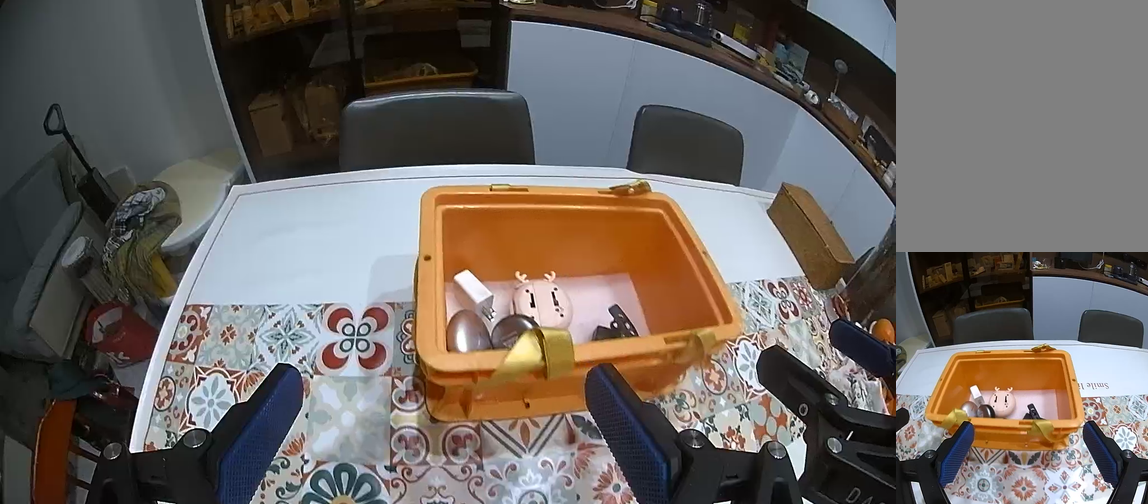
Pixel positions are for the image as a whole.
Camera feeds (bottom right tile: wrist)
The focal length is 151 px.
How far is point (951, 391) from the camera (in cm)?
32.3
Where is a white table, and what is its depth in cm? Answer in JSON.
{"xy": [1111, 362], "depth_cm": 53.6}
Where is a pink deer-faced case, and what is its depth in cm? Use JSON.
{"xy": [1003, 402], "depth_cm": 36.8}
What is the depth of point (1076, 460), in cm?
31.0
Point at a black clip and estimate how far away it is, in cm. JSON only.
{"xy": [1032, 412], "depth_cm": 33.7}
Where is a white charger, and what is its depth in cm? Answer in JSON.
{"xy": [975, 393], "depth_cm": 39.0}
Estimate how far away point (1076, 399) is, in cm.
25.6
